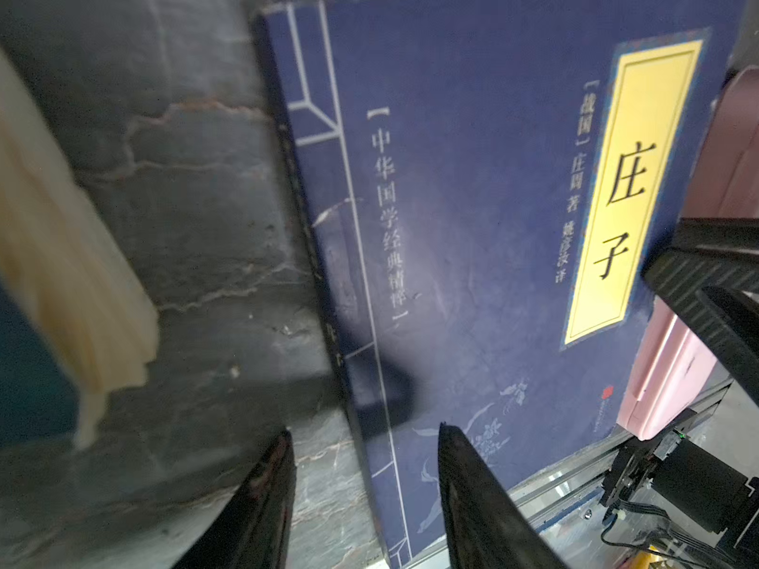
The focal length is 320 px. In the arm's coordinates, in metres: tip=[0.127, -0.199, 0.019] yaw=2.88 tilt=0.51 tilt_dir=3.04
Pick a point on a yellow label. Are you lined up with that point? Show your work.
Yellow label: pixel (635, 195)
Going straight down, the gripper lands at: (355, 439)
Offset right in the picture ≈ 0.095 m
Offset up in the picture ≈ 0.065 m
Picture right, in the arm's axes = (cos(yaw), sin(yaw)) = (cos(2.88), sin(2.88)) = (-0.966, 0.259)
Picture up, in the arm's axes = (-sin(yaw), cos(yaw)) = (-0.259, -0.966)
Move = offset right · picture right + offset up · picture up = 0.095 · (-0.966, 0.259) + 0.065 · (-0.259, -0.966) = (-0.109, -0.038) m
Goal = tip + move = (0.127, -0.199) + (-0.109, -0.038) = (0.018, -0.237) m
Distance to move = √((-0.109)² + (-0.038)²) = 0.115 m
Lined up (within 0.02 m)? 0.115 ≥ 0.02, so no
